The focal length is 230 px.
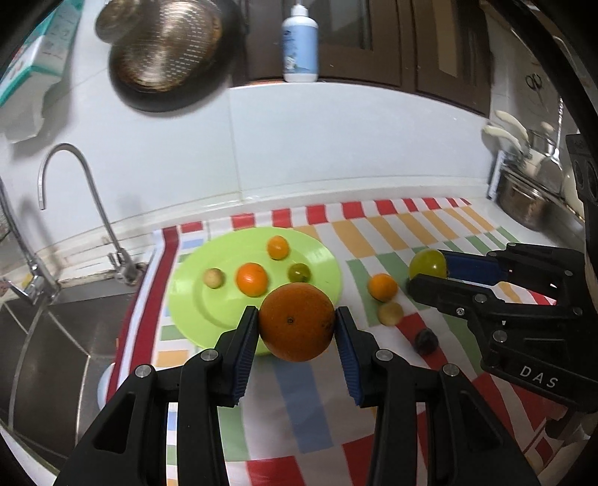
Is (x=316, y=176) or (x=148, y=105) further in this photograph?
(x=316, y=176)

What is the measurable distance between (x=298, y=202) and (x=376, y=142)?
195 mm

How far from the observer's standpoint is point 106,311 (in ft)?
0.893

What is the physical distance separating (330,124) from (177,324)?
37.8 cm

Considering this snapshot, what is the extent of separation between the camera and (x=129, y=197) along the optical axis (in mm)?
333

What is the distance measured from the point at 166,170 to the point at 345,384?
400 mm

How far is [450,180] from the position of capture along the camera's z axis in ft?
1.538

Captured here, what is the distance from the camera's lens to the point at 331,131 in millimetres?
358

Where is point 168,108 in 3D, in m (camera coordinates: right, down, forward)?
(-0.196, -0.223, 0.261)

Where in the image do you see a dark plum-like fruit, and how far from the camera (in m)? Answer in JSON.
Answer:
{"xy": [426, 340], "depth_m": 0.190}

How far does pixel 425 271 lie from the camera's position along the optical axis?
127 millimetres

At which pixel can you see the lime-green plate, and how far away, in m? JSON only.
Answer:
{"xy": [198, 303], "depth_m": 0.256}

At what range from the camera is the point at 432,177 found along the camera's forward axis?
1.506 feet

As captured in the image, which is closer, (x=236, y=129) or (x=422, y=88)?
(x=236, y=129)

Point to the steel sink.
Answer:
(56, 337)

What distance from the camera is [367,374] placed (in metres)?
0.072

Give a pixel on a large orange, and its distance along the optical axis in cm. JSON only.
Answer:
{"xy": [297, 322], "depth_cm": 10.1}

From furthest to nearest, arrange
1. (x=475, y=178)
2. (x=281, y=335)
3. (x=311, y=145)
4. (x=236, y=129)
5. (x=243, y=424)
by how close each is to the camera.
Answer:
(x=475, y=178), (x=311, y=145), (x=236, y=129), (x=243, y=424), (x=281, y=335)

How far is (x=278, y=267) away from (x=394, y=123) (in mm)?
353

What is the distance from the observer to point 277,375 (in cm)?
19.3

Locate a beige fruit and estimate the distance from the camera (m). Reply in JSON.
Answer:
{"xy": [391, 313], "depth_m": 0.222}

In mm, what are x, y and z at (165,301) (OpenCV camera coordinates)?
(-176, 64, 270)
